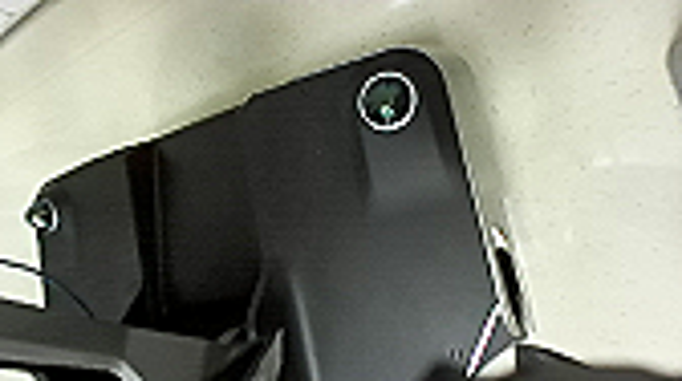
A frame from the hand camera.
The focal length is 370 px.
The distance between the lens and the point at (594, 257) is 53 centimetres.
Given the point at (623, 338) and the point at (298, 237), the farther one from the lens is the point at (623, 338).
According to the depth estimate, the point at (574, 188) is 53 centimetres from the camera.
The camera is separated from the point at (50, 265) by 55 centimetres.
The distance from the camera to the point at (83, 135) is 90 centimetres.
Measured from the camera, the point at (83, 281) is 52 centimetres away.
